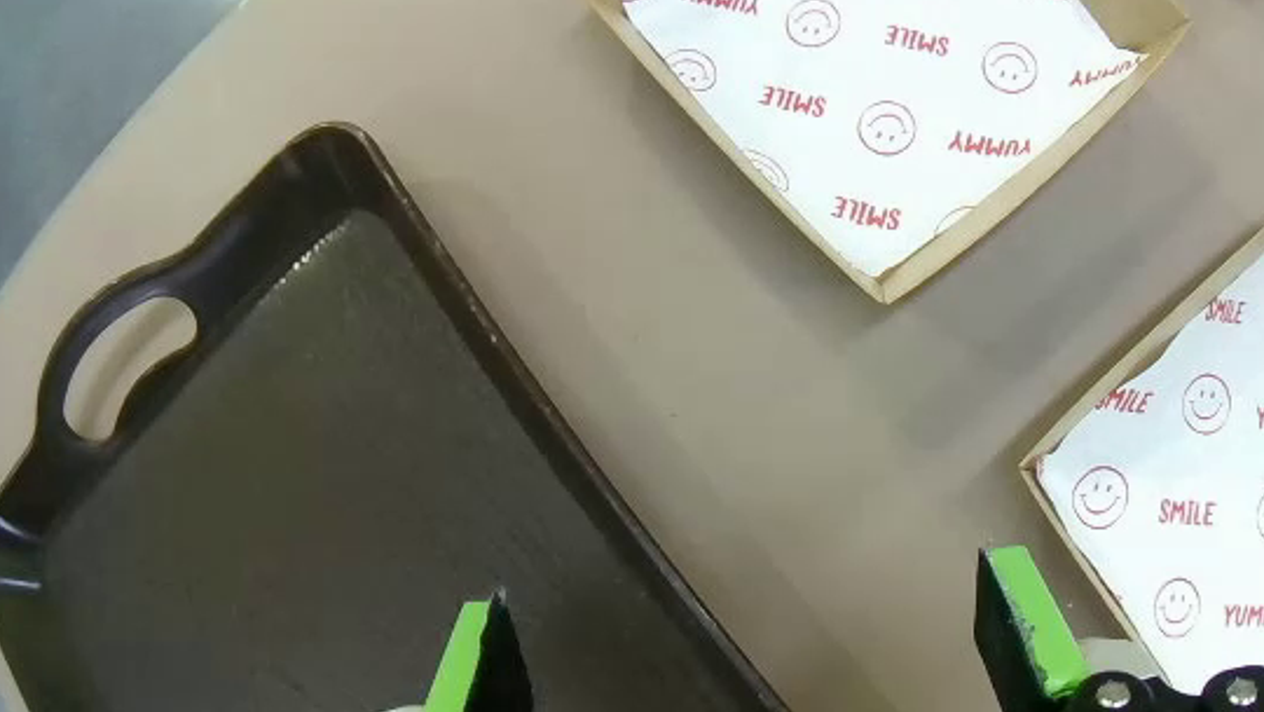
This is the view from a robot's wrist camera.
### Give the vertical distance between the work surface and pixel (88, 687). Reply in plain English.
Measured up from the work surface, pixel (88, 687) is at 0.0 cm.

